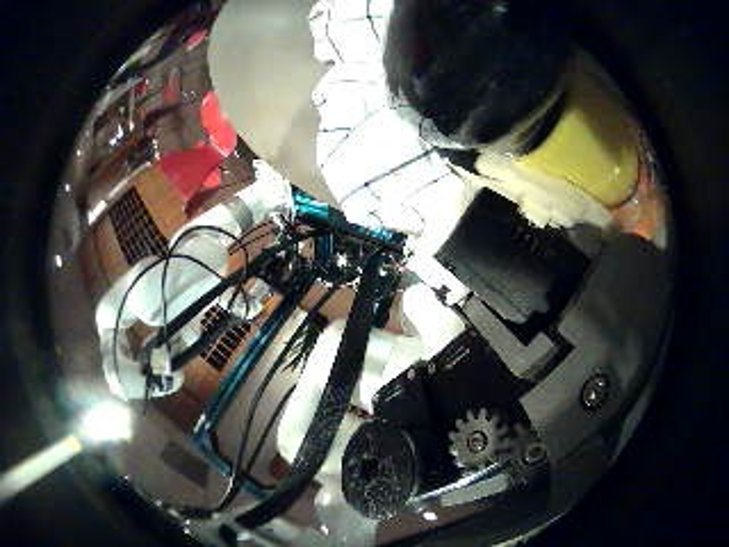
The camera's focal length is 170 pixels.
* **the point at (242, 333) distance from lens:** 2224 millimeters
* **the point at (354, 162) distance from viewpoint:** 164 millimeters
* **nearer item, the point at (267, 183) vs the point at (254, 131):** The point at (254, 131)
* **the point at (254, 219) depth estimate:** 376 millimeters
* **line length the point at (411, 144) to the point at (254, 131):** 335 millimeters
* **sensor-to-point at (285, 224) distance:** 496 millimeters
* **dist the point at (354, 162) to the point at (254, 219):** 334 millimeters
